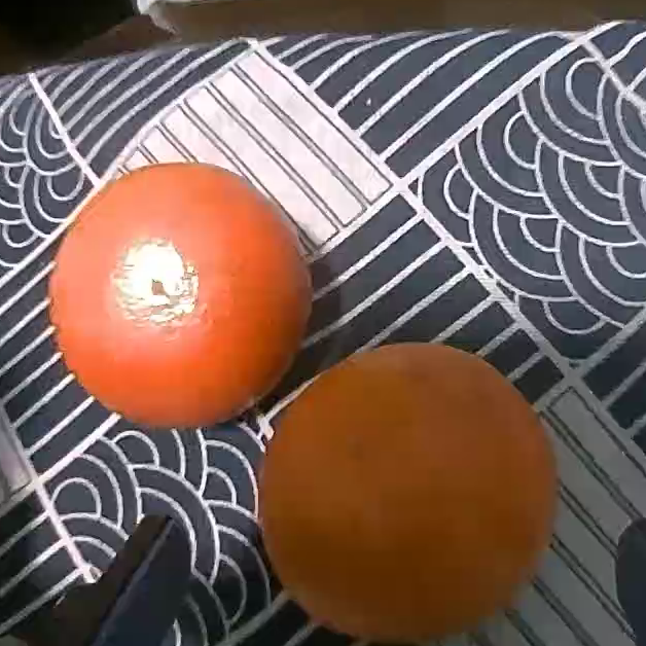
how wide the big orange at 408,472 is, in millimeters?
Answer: about 58 mm
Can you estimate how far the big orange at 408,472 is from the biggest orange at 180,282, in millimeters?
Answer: about 65 mm
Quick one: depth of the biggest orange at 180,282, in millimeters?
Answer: about 132 mm
